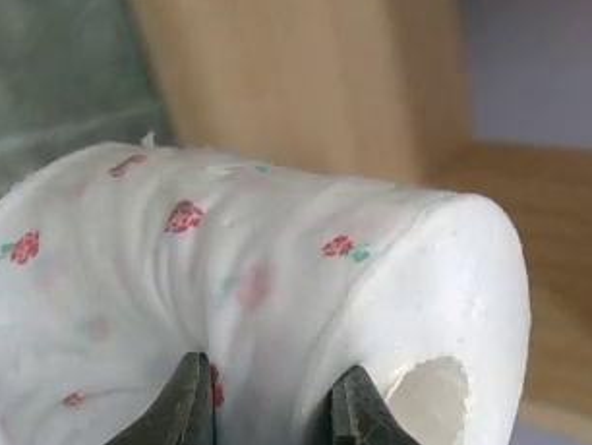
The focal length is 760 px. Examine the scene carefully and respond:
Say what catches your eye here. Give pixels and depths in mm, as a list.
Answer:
- flowered white roll [244, 262]: 156 mm

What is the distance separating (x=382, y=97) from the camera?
39.9cm

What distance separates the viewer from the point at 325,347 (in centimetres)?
14.1

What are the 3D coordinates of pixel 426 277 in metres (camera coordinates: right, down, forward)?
(0.027, 0.012, 0.157)

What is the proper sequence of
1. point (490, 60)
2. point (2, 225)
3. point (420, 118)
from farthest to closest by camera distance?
point (490, 60), point (420, 118), point (2, 225)

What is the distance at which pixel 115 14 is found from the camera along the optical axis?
1.173ft

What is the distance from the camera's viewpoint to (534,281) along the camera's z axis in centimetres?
31.8

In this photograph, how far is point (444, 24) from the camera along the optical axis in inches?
16.89

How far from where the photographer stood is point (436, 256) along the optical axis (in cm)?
15.8

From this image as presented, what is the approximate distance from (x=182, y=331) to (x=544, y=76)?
407 mm

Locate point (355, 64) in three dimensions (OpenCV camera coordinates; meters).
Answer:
(0.029, -0.077, 0.380)

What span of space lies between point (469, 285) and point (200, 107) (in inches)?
7.05

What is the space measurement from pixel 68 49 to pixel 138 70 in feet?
0.120

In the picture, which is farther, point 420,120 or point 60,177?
point 420,120

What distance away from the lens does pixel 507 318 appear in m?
0.186

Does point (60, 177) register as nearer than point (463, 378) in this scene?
No

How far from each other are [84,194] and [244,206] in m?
0.046

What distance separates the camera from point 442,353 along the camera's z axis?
0.544ft
